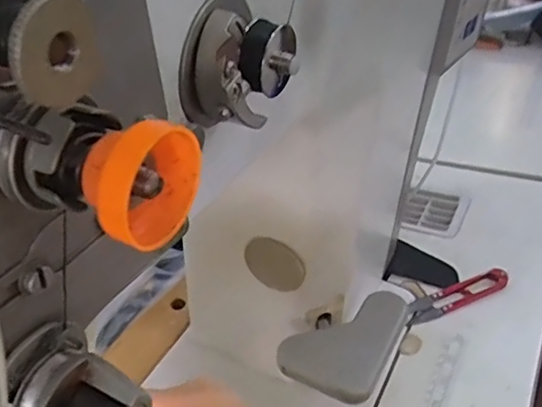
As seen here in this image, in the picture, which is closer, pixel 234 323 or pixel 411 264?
pixel 234 323

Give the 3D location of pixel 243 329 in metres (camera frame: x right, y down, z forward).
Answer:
(-0.023, 0.104, 0.468)

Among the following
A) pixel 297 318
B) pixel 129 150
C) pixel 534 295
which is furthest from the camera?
pixel 534 295

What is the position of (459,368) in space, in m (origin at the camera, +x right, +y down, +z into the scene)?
(0.160, 0.140, 0.482)

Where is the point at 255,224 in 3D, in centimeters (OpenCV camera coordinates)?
(-1.0, 1.4, 38.9)

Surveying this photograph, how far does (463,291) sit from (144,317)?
0.302m

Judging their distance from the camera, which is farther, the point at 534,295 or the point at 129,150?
the point at 534,295

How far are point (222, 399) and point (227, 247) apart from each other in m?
0.178

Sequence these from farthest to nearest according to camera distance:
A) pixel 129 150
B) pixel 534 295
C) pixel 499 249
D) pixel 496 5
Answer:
pixel 496 5 → pixel 499 249 → pixel 534 295 → pixel 129 150

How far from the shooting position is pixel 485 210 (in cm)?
62.6

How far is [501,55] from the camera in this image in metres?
1.104

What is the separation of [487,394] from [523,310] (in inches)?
3.97

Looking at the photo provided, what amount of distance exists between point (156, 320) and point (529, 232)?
0.397 metres

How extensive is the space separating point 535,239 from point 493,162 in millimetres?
653

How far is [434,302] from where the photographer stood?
53.6 centimetres

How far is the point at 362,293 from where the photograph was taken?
56.9 centimetres

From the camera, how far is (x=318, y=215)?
1.183 ft

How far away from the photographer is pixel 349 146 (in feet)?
1.148

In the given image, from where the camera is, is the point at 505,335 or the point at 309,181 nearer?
the point at 309,181

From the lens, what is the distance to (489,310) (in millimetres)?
528

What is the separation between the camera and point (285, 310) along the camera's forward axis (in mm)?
426

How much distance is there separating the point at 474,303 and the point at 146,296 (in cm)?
31.0

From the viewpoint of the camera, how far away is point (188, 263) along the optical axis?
45.7 cm
